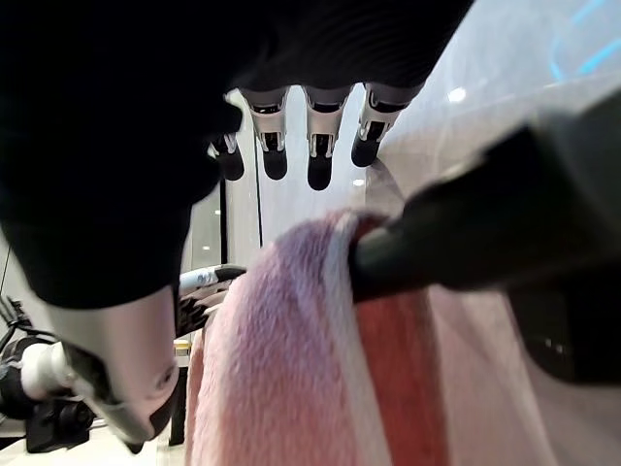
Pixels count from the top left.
[INFO] farther object (the point at (469, 348) | the point at (604, 436)): point at (469, 348)
[INFO] farther item, the point at (371, 258) vs the point at (520, 381): point at (520, 381)
[INFO] the point at (477, 349) z distance from camera (centimeters): 12.2
